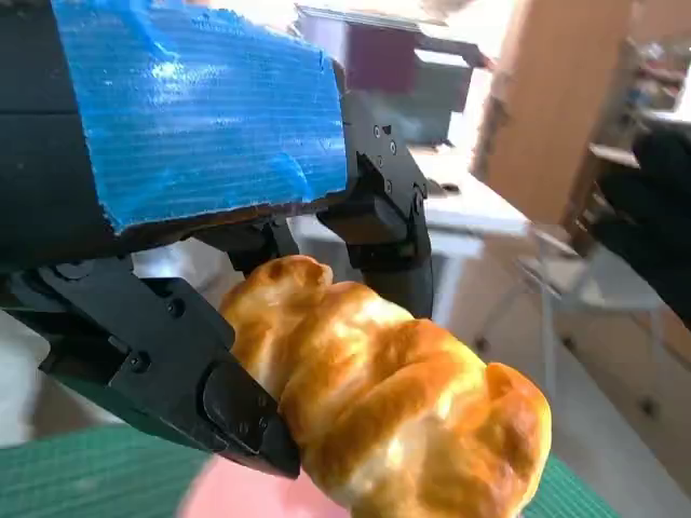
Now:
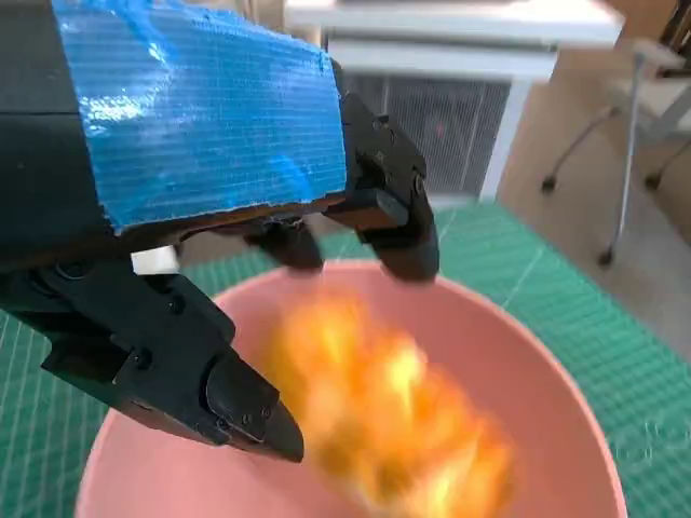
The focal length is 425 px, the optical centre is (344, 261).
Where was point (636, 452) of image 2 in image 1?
out of view
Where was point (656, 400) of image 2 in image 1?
out of view
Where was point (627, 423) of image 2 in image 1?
out of view
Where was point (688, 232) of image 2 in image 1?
[606, 389]
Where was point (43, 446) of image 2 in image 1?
out of view
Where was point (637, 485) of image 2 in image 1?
out of view
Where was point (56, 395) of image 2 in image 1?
out of view
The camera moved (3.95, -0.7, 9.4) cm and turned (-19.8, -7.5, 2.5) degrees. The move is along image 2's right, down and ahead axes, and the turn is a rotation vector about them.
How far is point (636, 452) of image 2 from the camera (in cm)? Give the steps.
Same point in image 1: out of view, so can't triangulate
Estimated depth ≈ 25.4 cm
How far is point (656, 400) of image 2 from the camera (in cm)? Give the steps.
Same point in image 1: out of view, so can't triangulate
Estimated depth ≈ 28.1 cm
